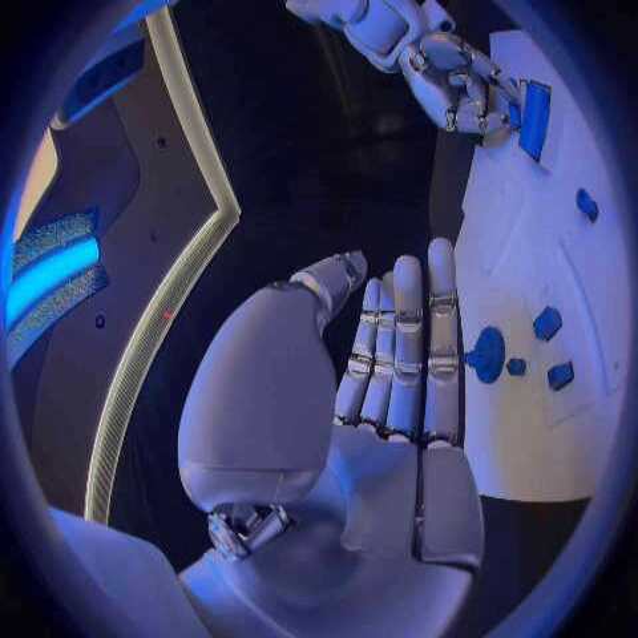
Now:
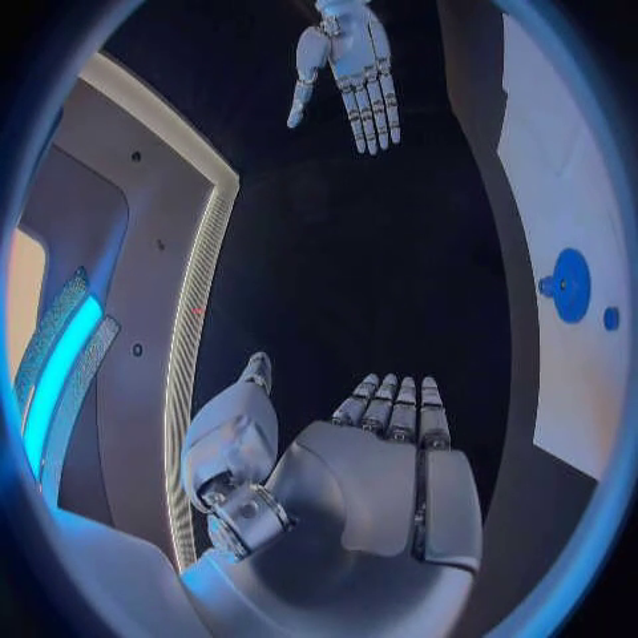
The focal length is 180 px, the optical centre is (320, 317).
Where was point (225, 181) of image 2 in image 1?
[227, 209]
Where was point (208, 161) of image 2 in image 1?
[219, 183]
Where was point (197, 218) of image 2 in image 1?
[193, 229]
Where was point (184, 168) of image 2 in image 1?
[197, 177]
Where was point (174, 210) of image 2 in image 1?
[176, 211]
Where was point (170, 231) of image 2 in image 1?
[166, 228]
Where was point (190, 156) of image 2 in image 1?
[206, 170]
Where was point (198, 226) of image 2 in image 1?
[192, 237]
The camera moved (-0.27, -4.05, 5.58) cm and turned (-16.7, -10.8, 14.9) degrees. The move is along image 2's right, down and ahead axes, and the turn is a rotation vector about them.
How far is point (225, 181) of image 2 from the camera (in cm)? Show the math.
Match in image 1: (227, 209)
Lens distortion: too large to triangulate
Depth ≈ 125.1 cm
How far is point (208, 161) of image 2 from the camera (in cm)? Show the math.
Match in image 1: (219, 183)
Lens distortion: too large to triangulate
Depth ≈ 109.4 cm
